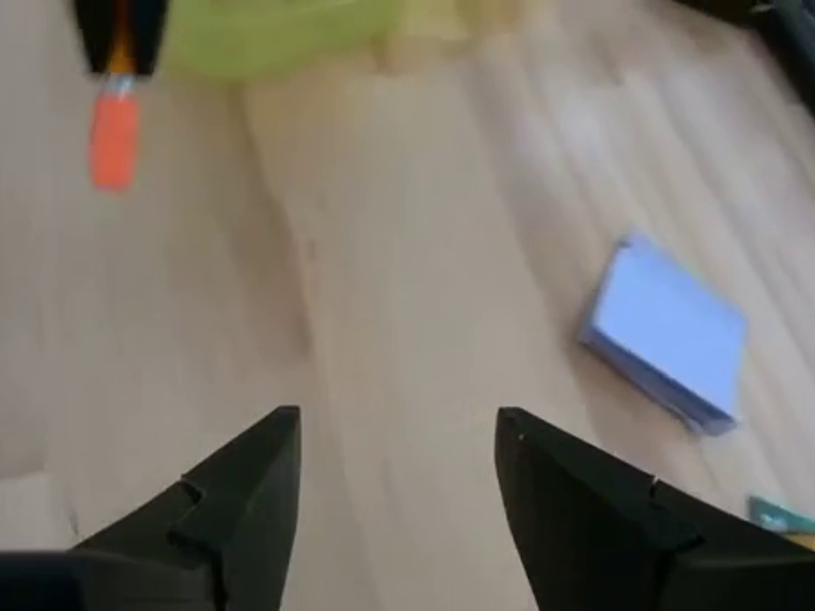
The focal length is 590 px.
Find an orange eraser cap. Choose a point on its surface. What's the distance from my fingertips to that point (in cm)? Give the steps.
Where the fingertips would meet: pixel (405, 428), depth ≈ 10.9 cm
Orange eraser cap: pixel (114, 114), depth ≈ 14.6 cm
Ahead = object depth - fingertip depth = 14.6 - 10.9 = 3.7 cm
Right of the fingertips ≈ -6.9 cm
Down from the fingertips ≈ -7.2 cm
Straight-line distance = √(ahead² + right² + down²) = √(3.7² + (-6.9)² + (-7.2)²) = 10.6 cm
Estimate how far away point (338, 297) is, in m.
0.23
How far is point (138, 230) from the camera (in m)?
0.22
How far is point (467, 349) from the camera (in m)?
0.24
